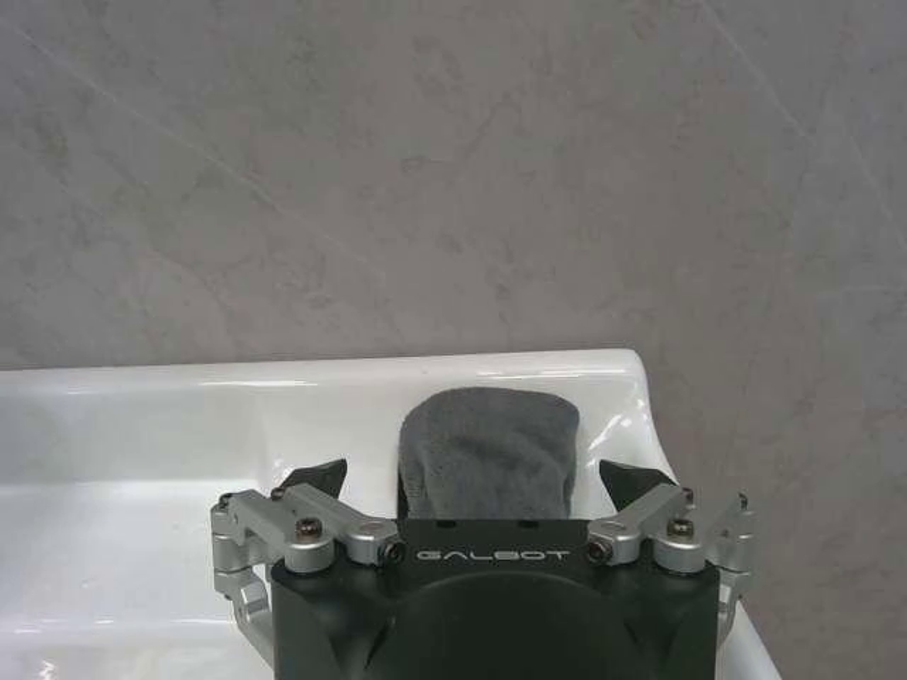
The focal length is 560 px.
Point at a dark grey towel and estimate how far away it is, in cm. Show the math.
Location: (486, 452)
Edge pixels: (400, 453), (574, 453)
Apparent span = 574 - 400 = 174 px
Real span ≈ 8.6 cm
Depth = focal length × real span / apparent span = 560 × 8.6 / 174 = 27.7 cm
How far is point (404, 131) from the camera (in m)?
0.268
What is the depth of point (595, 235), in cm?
29.7
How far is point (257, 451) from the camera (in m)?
0.319
